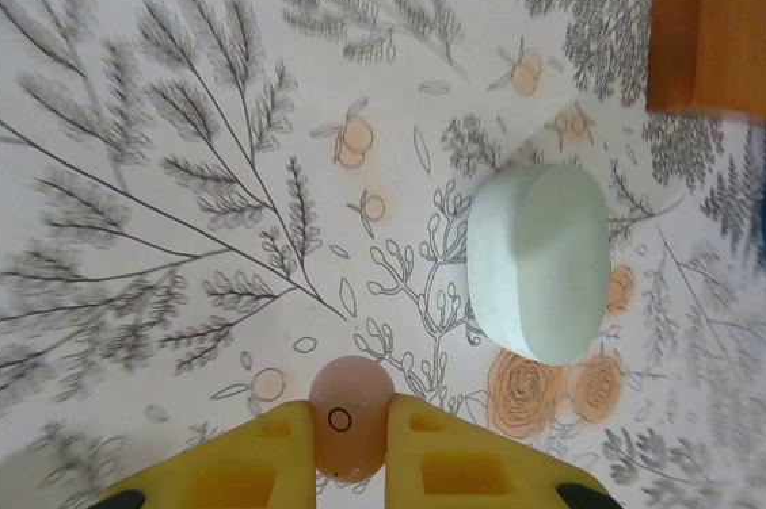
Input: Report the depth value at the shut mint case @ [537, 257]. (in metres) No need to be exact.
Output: 0.14 m.
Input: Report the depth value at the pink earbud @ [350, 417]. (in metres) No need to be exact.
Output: 0.09 m.
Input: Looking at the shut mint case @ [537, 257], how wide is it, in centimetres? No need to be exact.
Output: 4 cm.
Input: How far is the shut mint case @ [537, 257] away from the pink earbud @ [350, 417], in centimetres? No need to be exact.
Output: 8 cm.
